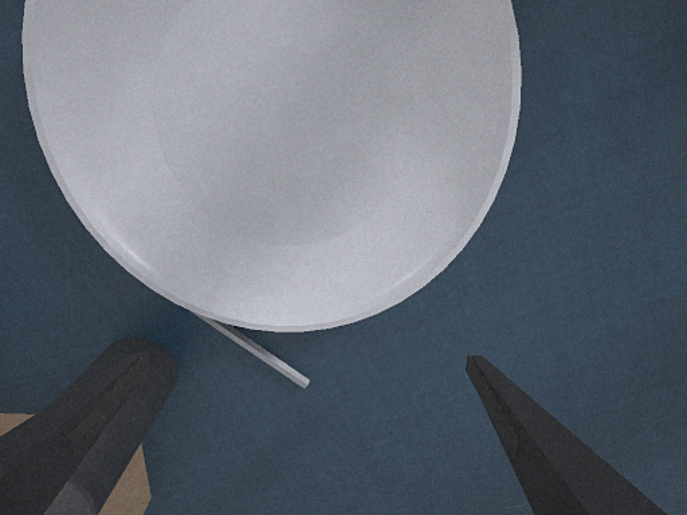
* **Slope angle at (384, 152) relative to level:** 0°
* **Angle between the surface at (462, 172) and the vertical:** 61°
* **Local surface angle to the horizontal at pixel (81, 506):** 1°
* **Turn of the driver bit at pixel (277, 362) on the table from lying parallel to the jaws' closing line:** 41°
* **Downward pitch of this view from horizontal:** 69°
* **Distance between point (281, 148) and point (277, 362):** 9 centimetres
